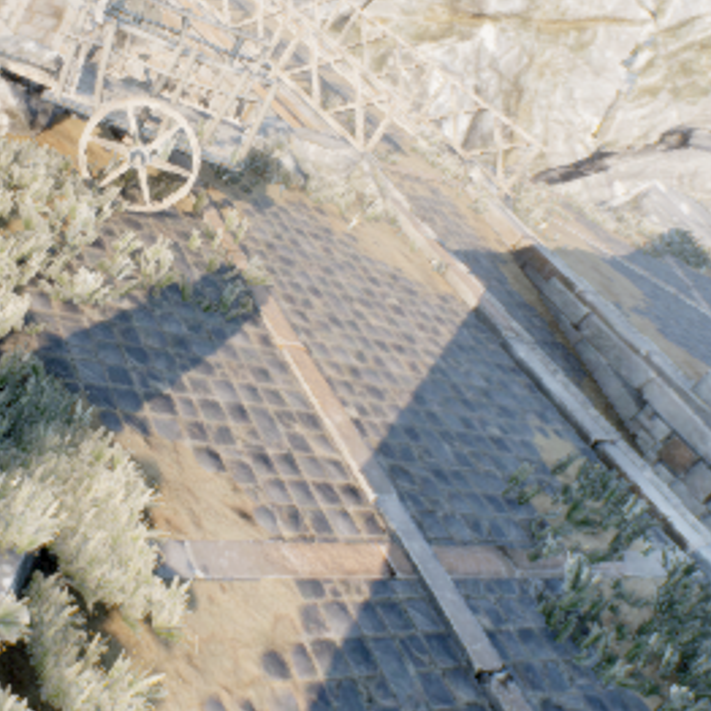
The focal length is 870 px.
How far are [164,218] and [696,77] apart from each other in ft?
91.4

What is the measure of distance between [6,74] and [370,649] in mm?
6766

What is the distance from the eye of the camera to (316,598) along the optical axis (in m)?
5.92

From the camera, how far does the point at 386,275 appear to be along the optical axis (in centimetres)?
1106

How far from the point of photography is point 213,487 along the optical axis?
240 inches

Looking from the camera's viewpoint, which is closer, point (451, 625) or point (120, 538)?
point (120, 538)

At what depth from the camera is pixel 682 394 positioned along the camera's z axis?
1390cm

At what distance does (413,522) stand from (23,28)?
1902 cm

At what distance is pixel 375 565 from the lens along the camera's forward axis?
655cm

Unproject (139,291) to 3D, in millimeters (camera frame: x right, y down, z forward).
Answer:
(-1900, -561, 7384)

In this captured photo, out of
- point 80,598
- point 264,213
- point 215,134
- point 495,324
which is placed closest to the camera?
point 80,598

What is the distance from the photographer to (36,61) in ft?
28.8

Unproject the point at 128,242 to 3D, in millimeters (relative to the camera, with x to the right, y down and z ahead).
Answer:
(-2051, -1017, 7541)

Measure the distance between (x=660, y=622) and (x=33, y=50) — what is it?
26.8 ft

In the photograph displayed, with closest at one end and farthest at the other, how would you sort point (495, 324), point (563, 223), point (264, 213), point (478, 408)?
point (478, 408) < point (264, 213) < point (495, 324) < point (563, 223)

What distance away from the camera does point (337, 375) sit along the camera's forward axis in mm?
8348

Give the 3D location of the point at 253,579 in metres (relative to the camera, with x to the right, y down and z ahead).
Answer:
(-0.69, 1.38, 5.69)

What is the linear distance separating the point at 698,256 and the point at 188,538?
804 inches

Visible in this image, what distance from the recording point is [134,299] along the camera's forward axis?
7237mm

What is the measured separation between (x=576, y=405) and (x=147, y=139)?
5854 millimetres

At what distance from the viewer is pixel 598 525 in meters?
9.09

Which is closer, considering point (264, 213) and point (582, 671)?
point (582, 671)
